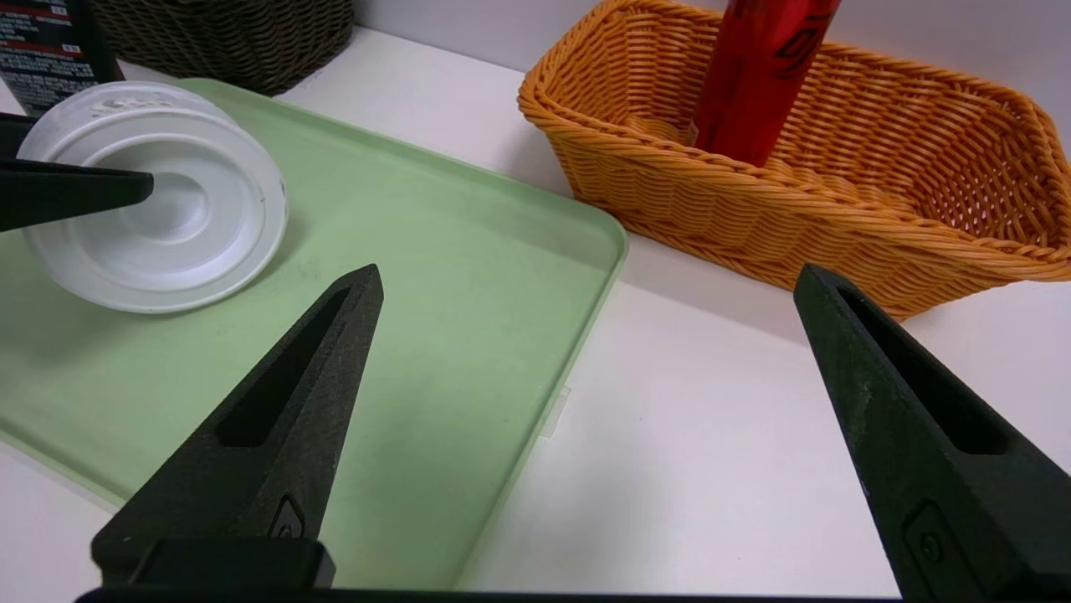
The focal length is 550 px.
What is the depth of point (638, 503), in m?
0.242
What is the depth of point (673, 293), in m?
0.327
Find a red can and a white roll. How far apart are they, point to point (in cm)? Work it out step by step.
Red can: at (756, 76), depth ~ 30.3 cm
White roll: at (166, 210), depth ~ 25.8 cm
Difference in the image plane ~ 31.2 cm
Depth difference = 30.3 - 25.8 = 4.5 cm
Straight-line distance = sqrt(difference in the image plane**2 + depth difference**2) = sqrt(31.2**2 + 4.5**2) = 31.5 cm
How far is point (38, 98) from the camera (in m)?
0.291
